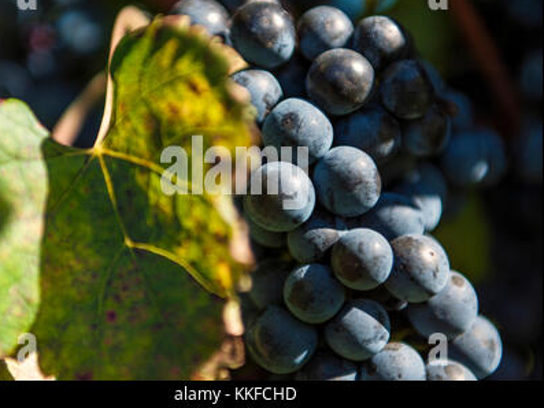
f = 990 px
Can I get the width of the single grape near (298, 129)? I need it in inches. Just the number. 0.6
